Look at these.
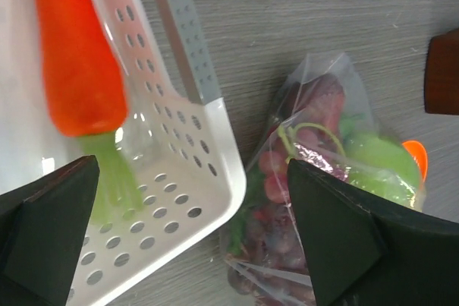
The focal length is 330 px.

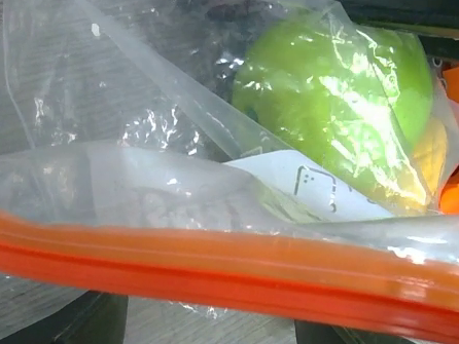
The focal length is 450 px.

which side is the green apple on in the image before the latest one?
right
